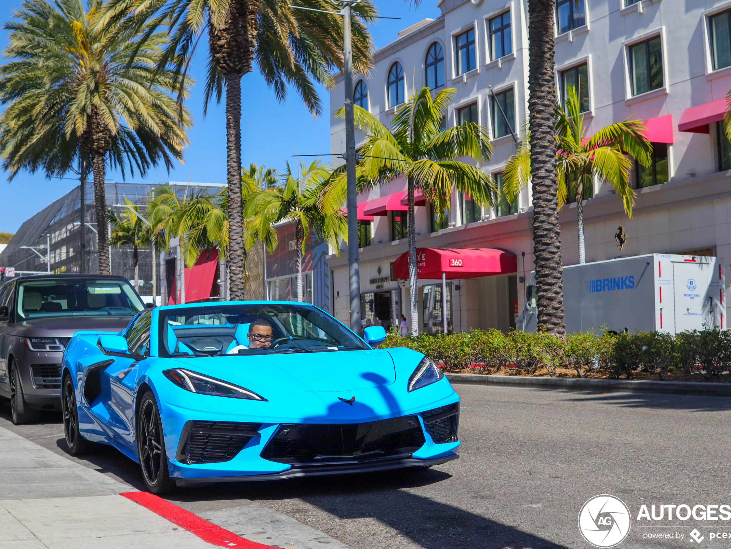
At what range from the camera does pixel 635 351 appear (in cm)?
1438

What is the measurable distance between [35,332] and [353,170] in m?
14.2

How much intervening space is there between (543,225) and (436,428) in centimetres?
1231

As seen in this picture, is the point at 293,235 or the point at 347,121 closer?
the point at 347,121

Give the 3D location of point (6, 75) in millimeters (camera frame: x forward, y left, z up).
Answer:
(28956, 12574, 6968)

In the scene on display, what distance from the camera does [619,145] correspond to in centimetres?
2426

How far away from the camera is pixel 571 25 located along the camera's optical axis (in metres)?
28.8

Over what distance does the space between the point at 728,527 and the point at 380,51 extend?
121 ft

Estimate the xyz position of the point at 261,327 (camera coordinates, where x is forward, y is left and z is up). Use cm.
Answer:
(669, 84, -43)

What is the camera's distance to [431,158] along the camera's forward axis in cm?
2450

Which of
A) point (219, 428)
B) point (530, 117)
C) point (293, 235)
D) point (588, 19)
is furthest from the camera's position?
point (293, 235)

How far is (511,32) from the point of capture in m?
31.6

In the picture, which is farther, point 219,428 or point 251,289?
point 251,289

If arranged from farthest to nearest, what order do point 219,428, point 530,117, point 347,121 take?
point 347,121, point 530,117, point 219,428

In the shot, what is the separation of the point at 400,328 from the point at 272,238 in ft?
20.5

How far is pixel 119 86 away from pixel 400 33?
1565 cm

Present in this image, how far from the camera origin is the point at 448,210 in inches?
1353

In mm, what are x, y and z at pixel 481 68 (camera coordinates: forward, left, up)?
(33276, -4653, 8242)

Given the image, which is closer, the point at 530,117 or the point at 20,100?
the point at 530,117

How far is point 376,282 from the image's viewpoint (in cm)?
3910

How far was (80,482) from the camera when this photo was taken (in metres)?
6.20

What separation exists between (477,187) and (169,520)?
1981 centimetres

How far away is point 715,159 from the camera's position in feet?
76.4
